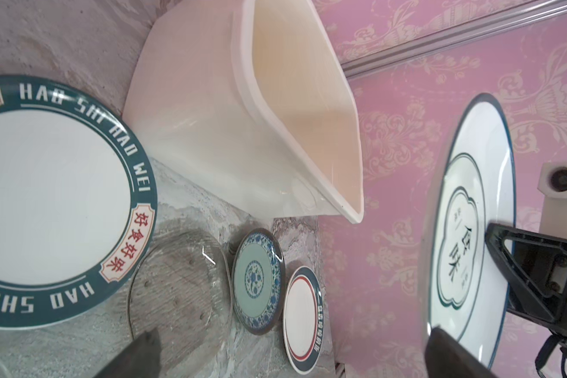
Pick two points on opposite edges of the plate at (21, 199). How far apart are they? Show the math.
True size ≈ 17.3 cm
Opposite edges: (19, 75), (19, 328)
Size in pixels = 328 - 75 = 253 px
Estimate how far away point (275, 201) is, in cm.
41.4
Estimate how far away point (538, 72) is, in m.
0.635
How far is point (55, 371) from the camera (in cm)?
22.8
